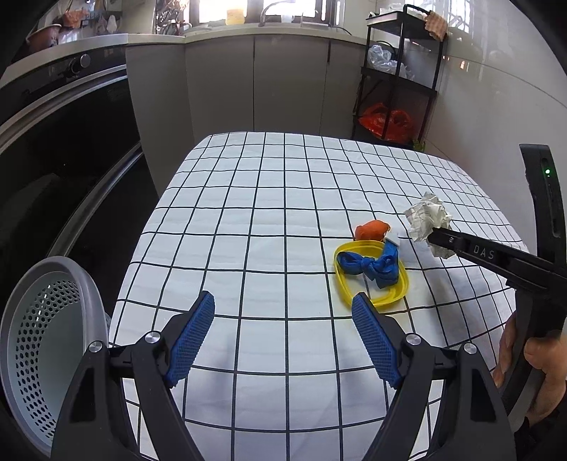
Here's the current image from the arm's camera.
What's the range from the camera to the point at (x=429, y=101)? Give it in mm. 589 mm
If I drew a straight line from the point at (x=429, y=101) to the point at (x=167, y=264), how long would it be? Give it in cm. 97.9 cm
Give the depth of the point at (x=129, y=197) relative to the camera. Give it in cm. 57.4 cm
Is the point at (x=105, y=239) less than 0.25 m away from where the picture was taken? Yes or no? no
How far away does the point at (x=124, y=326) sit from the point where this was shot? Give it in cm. 15.0 cm
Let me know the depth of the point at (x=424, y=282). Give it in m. 0.199 m
